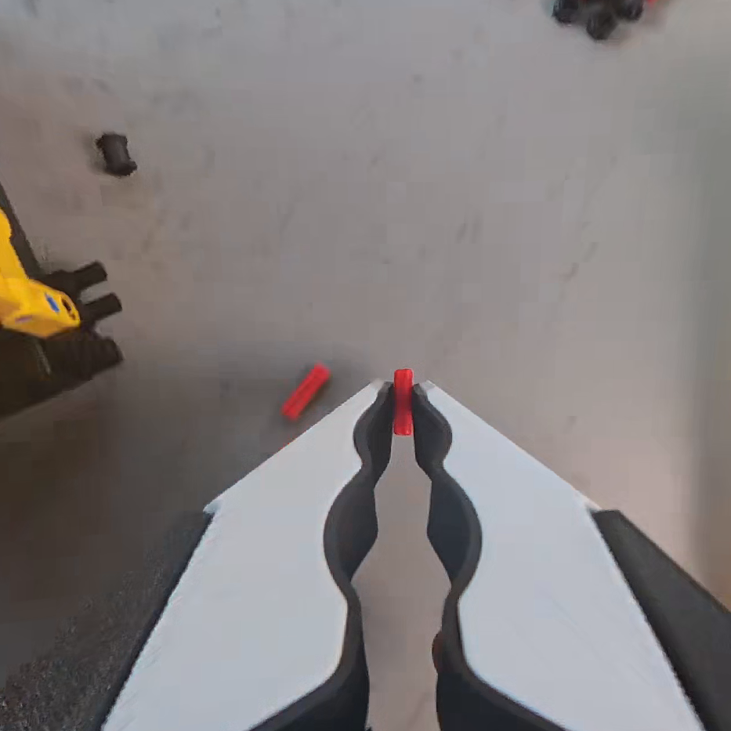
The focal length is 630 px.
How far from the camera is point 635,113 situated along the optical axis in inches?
7.01

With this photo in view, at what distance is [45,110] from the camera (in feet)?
0.577

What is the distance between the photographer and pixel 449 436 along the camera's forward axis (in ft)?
0.371

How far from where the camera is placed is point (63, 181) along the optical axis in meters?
0.174

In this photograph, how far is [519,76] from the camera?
179mm

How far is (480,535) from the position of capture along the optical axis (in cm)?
8.8
